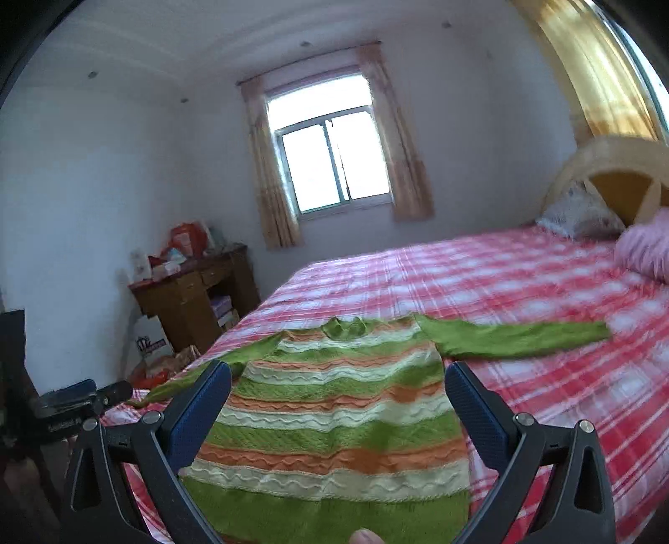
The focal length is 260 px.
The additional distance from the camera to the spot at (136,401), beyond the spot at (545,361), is 0.123 m.
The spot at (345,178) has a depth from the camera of 2.272 m.
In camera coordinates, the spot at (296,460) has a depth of 0.274 m.
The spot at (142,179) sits 1.731 m from the camera.
